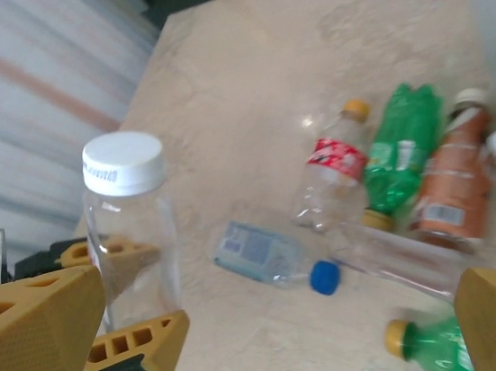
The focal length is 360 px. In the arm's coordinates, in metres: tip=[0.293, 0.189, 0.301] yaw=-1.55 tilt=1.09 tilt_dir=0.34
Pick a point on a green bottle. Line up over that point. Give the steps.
Green bottle: at (436, 346)
Spot straight below the gripper: (443, 336)
Error right in the image ≈ -0.007 m
Error up in the image ≈ -0.006 m
Image right, in the arm's axes = (cos(yaw), sin(yaw)) = (cos(-1.55), sin(-1.55)) = (0.021, -1.000)
Image up, in the arm's axes = (-sin(yaw), cos(yaw)) = (1.000, 0.021)
Move = error right × image right + error up × image up = -0.007 × (0.021, -1.000) + (-0.006) × (1.000, 0.021) = (-0.006, 0.007) m
Goal = tip + move = (0.293, 0.189) + (-0.006, 0.007) = (0.287, 0.196) m
Distance to move = √((-0.006)² + 0.007²) = 0.009 m
Lined up already (within 0.02 m)? 0.009 < 0.02, so yes
